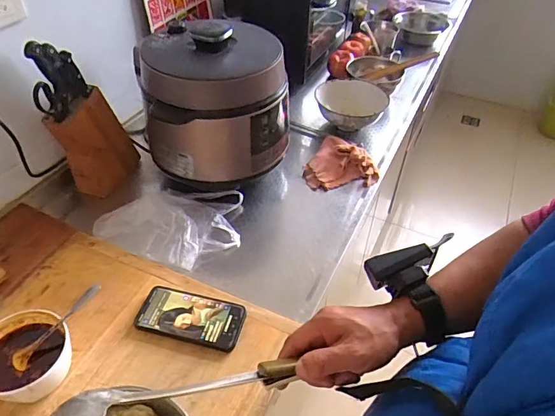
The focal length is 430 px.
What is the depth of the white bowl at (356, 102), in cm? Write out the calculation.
Edge pixels: (314, 99), (389, 99)
Real size parallel to the image plane ≈ 18.8 cm
Apparent size = 389 - 314 = 75 px
Distance = focal length · real size / apparent size = 430 · 18.8 / 75 = 107.8 cm
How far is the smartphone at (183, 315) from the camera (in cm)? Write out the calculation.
Edge pixels: (142, 304), (241, 331)
Real size parallel to the image plane ≈ 15.2 cm
Apparent size = √((241 - 142)² + (331 - 304)²) = 103 px
Distance = focal length · real size / apparent size = 430 · 15.2 / 103 = 63.5 cm
